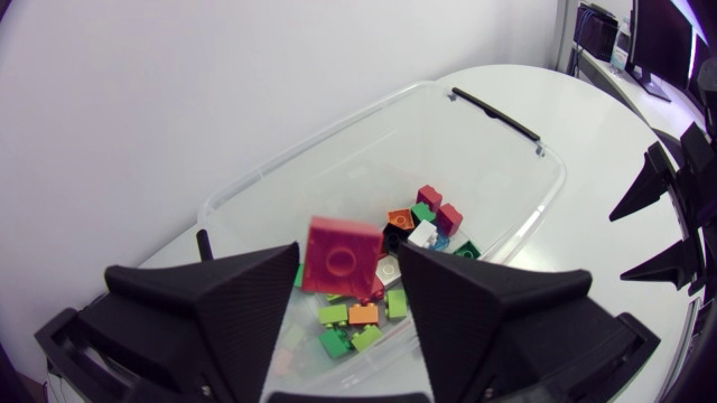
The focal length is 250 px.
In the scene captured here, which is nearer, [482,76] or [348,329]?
[348,329]

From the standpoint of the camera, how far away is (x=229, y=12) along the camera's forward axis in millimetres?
279

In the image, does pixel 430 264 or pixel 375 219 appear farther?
pixel 375 219

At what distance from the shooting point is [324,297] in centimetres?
30.4

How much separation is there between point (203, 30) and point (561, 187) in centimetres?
45.4

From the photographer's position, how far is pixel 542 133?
1.335 ft

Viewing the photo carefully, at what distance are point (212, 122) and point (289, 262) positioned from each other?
365 mm

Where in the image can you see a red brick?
(340, 256)

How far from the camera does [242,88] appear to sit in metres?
0.367

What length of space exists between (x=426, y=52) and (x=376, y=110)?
417 millimetres

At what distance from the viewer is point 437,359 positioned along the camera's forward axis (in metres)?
0.063

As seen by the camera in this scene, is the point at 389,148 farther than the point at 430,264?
Yes

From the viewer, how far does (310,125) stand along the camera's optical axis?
48.7 centimetres

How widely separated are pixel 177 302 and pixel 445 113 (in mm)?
281

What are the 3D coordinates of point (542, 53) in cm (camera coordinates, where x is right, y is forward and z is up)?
(106.4, 94.5, 70.9)

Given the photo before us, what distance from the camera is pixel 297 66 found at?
400 mm

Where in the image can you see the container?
[492,168]

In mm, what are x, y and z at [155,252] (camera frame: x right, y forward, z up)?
(-409, 411, -148)

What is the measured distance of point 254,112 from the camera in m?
0.404
